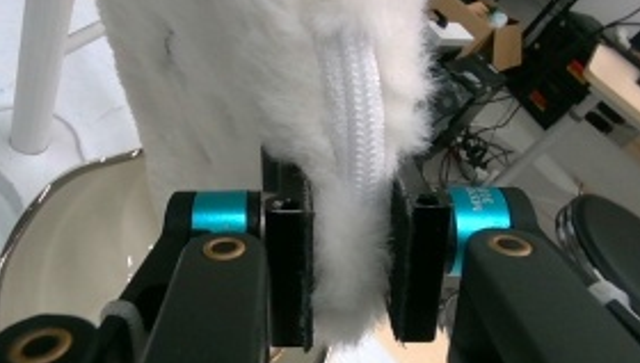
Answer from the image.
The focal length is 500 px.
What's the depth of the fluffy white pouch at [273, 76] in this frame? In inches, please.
~3.8 in.
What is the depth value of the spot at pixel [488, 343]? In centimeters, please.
~7.4 cm.
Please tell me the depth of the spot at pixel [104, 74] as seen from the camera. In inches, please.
~14.2 in.
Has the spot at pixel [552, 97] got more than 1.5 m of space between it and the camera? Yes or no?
Yes.
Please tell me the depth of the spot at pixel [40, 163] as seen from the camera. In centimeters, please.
~27.1 cm.
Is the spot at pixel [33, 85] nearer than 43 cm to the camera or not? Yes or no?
Yes.
